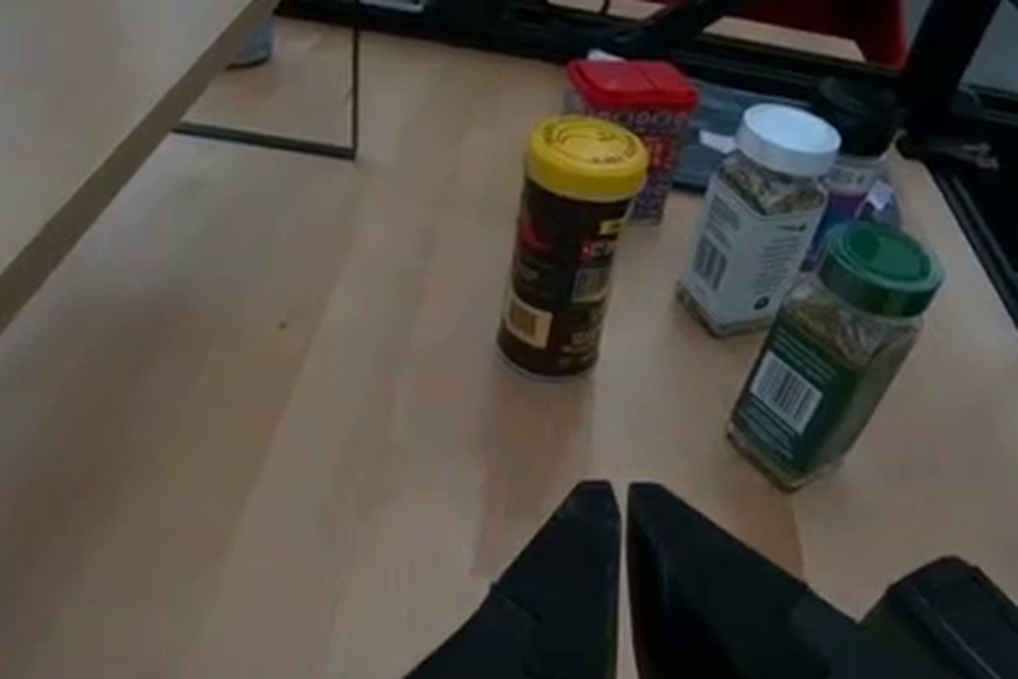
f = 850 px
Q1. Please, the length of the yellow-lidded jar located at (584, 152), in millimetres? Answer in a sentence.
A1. In the real world, the longest dimension of the yellow-lidded jar located at (584, 152) is about 114 millimetres.

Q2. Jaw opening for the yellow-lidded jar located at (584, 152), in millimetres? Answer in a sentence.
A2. Width-wise, the yellow-lidded jar located at (584, 152) comes in at 40 millimetres.

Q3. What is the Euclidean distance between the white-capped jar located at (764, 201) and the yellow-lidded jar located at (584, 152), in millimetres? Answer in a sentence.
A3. The Euclidean distance from the white-capped jar located at (764, 201) to the yellow-lidded jar located at (584, 152) measures 101 millimetres.

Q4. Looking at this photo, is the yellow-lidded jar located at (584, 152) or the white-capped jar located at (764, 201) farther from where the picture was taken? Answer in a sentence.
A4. Looking at the yellow-lidded jar located at (584, 152) and the white-capped jar located at (764, 201), the one further back is the white-capped jar.

